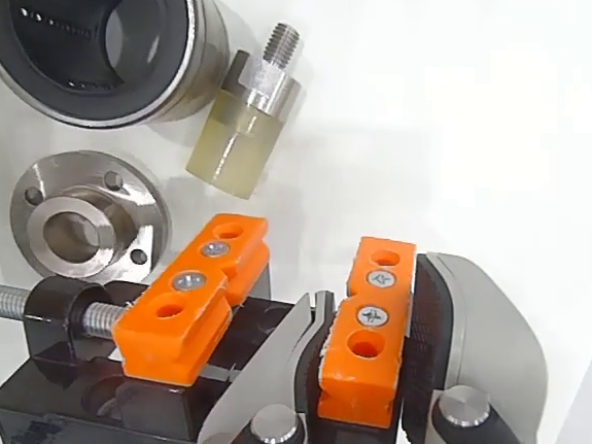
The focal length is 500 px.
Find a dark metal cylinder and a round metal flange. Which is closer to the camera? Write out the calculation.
Dark metal cylinder: at (94, 21), depth ~ 15.0 cm
Round metal flange: at (84, 213), depth ~ 17.3 cm
Compare the depths: 15.0 < 17.3
Answer: dark metal cylinder
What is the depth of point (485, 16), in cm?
19.1
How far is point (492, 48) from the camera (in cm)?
19.6
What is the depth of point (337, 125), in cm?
19.7
